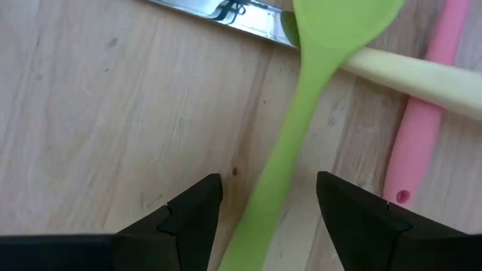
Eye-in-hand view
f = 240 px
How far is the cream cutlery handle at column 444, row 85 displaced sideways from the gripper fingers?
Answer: 5.9 cm right.
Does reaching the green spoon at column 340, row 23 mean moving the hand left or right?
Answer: Right.
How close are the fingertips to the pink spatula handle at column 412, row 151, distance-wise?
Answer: 6.1 cm.
